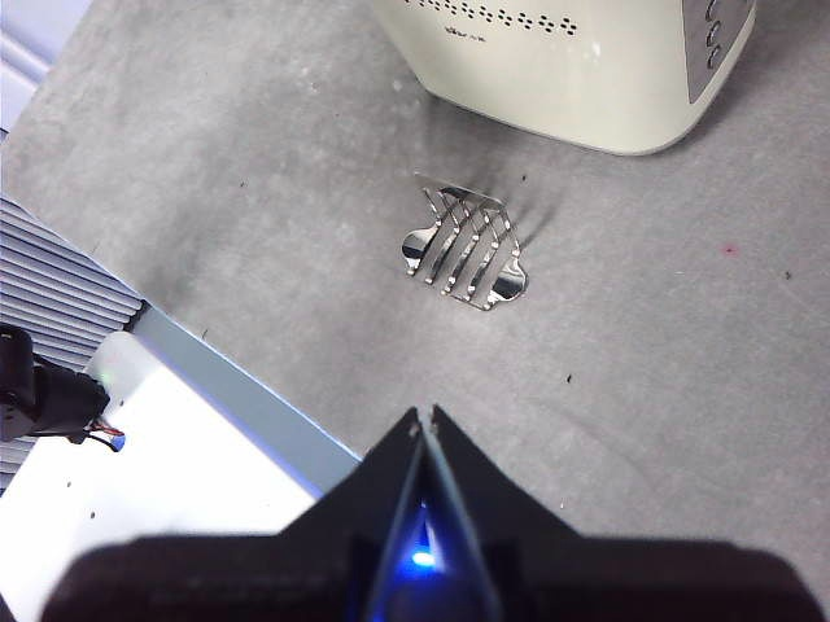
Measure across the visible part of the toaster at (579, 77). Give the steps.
Actual size ≈ 23.0 cm
Opposite edges: (418, 77), (726, 77)
Size in pixels = 726 − 418 = 308 px
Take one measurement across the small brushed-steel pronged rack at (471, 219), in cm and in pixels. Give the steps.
Actual size ≈ 8.5 cm
Opposite edges: (451, 296), (482, 194)
Size in pixels = √((482 − 451)² + (296 − 194)²) = 107 px
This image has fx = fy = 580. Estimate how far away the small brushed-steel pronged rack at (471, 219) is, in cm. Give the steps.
Distance = focal length × actual size / size in pixels = 580 × 8.5 / 107 = 46.1 cm
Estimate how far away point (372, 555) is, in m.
0.07
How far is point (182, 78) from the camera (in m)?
0.71
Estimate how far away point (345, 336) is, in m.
0.49
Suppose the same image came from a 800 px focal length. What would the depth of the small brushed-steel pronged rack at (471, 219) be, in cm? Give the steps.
Distance = focal length × actual size / size in pixels = 800 × 8.5 / 107 = 63.6 cm
